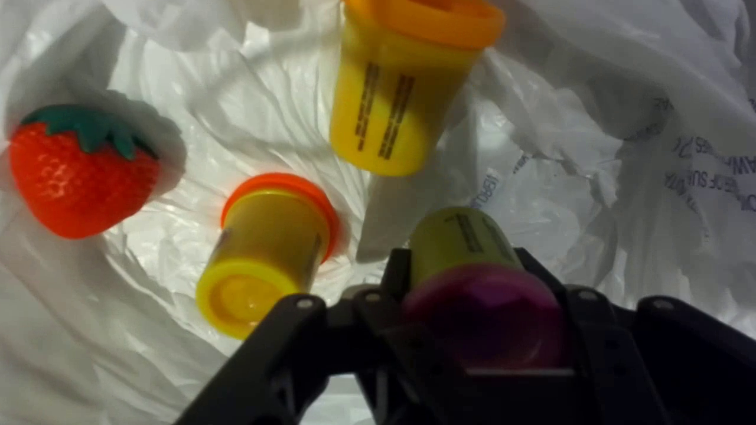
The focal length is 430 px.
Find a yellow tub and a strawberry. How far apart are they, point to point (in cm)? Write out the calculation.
Yellow tub: at (279, 222), depth ≈ 16.4 cm
Strawberry: at (85, 167), depth ≈ 14.5 cm
Offset across the image ≈ 6.3 cm
Depth offset = 16.4 - 14.5 = 1.9 cm
Straight-line distance = √(offset across the image² + depth offset²) = √(6.3² + 1.9²) = 6.6 cm
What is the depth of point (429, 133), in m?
0.141
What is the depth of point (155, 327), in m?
0.212
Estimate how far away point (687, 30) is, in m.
0.120
